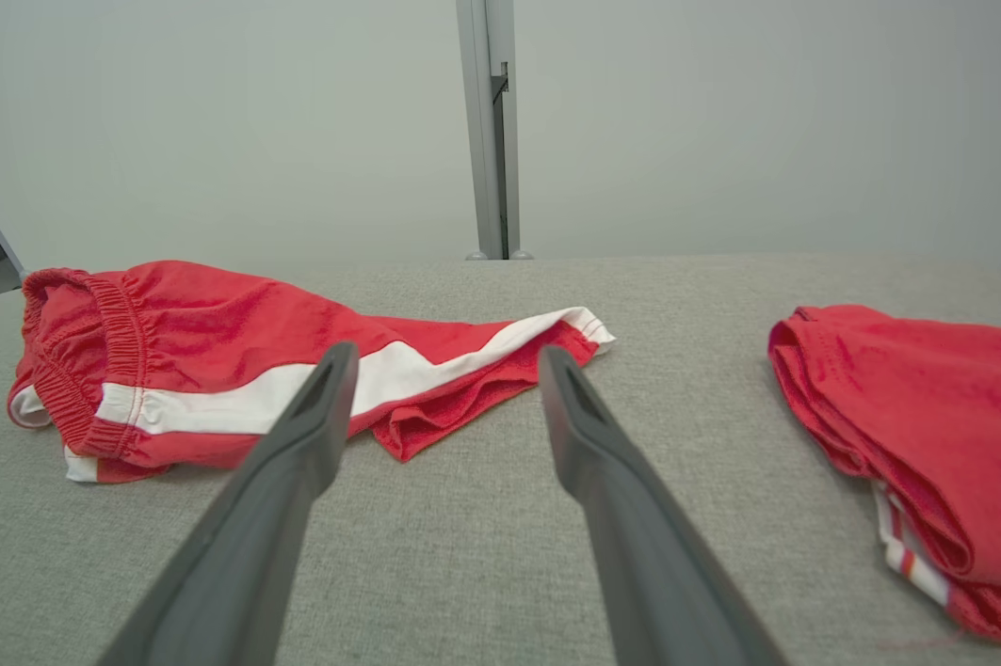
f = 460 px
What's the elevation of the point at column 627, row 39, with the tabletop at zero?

11.3 centimetres.

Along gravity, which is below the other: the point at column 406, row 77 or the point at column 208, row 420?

The point at column 208, row 420.

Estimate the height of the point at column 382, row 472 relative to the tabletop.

0.0 centimetres.

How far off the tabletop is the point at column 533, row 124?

2.6 centimetres.

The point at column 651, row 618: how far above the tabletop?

10.7 centimetres.

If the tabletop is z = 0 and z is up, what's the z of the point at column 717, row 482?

0.0 centimetres.

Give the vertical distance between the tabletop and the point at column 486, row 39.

12.9 centimetres.

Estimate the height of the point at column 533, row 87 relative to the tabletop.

7.1 centimetres.

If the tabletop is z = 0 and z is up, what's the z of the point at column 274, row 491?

11.5 centimetres.

